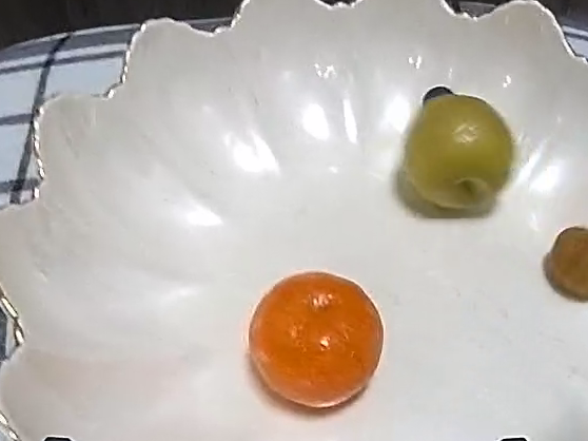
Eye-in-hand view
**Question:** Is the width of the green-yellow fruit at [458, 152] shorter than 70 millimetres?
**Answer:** yes

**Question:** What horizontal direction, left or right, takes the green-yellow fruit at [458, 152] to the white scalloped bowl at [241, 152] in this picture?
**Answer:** left

